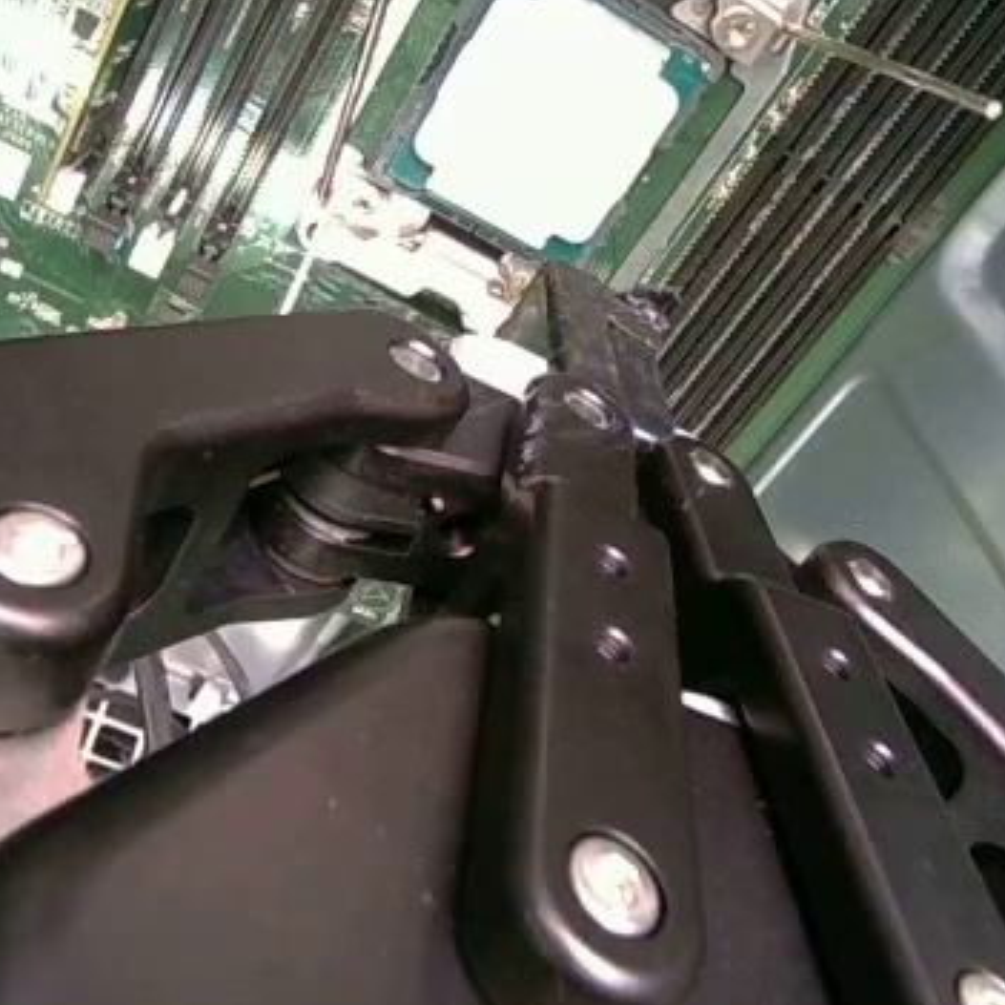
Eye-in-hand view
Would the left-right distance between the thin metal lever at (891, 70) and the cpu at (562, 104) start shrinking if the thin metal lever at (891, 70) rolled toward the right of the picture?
no
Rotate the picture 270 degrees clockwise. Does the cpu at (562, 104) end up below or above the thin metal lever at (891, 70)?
below
